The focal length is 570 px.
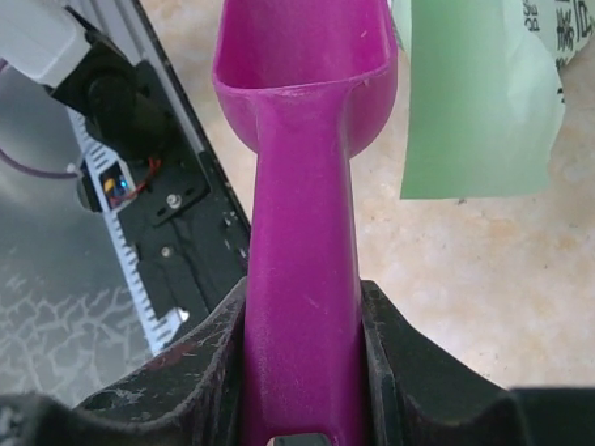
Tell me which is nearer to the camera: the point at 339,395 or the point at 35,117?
the point at 339,395

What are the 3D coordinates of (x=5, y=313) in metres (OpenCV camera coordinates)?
(-0.308, 0.095, 0.616)

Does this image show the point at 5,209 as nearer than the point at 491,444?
No

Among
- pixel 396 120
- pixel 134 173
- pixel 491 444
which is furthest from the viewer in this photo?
pixel 134 173

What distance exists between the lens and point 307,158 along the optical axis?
133mm

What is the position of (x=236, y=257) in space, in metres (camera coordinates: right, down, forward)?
(-0.055, 0.031, 0.520)

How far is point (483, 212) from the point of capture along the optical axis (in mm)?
437

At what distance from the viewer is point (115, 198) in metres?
0.601

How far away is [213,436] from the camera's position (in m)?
0.077

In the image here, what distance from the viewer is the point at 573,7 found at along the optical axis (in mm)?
310

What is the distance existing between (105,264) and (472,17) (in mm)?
446

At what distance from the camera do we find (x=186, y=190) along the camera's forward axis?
0.562 meters

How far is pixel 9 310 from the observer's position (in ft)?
2.014

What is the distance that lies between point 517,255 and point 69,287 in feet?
1.422

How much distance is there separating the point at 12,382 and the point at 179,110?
0.322 m

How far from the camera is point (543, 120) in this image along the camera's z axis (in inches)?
10.77

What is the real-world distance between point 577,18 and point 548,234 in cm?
16.1

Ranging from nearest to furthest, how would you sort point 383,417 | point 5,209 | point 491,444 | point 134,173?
1. point 491,444
2. point 383,417
3. point 134,173
4. point 5,209

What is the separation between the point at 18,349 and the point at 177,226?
0.211 metres

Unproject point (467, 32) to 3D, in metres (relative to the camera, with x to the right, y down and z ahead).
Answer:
(0.079, -0.088, 0.255)

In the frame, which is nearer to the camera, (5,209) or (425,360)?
(425,360)

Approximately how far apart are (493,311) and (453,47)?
0.226 metres

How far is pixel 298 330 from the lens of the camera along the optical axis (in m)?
0.104
